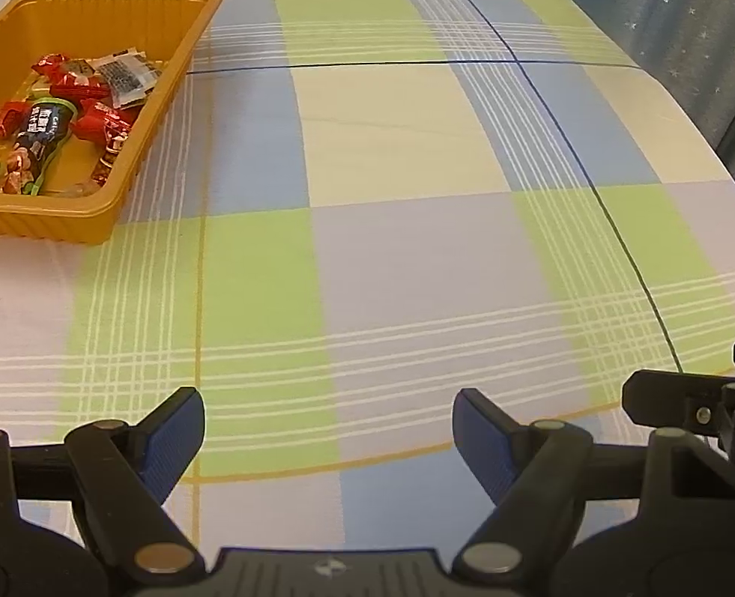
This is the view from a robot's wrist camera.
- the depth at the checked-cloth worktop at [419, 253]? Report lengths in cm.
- About 35.3 cm.
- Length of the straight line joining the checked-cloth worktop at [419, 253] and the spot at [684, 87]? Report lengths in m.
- approx 1.246 m
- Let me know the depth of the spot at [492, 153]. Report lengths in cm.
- Its depth is about 41.7 cm.
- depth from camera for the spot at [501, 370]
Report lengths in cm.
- Depth: 31.0 cm.
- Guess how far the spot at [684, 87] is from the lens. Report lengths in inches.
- Approximately 46.7 in.
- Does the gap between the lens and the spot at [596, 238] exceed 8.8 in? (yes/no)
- yes
